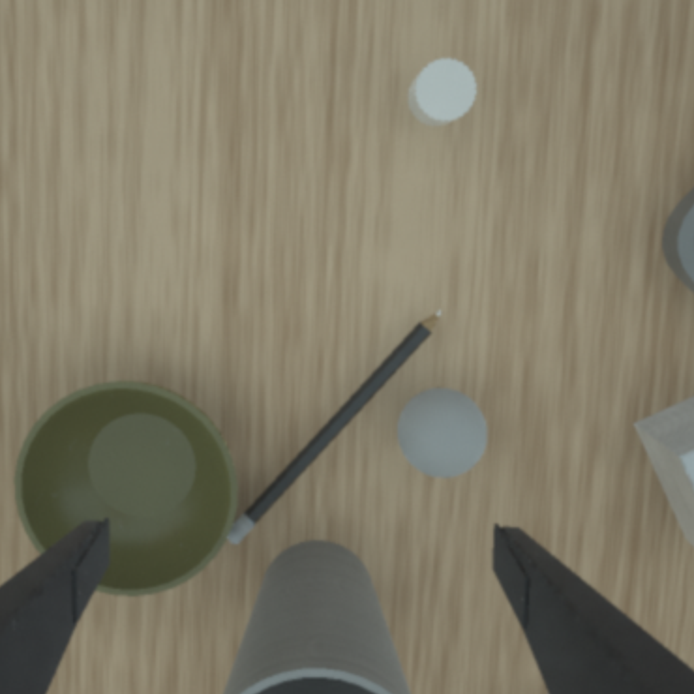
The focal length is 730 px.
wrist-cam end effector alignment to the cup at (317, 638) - 0 in right, 3 in down
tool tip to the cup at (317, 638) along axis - 4 in
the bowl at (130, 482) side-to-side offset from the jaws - 3 in left
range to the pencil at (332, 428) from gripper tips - 7 in
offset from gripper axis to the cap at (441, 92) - 2 in right, 5 in up
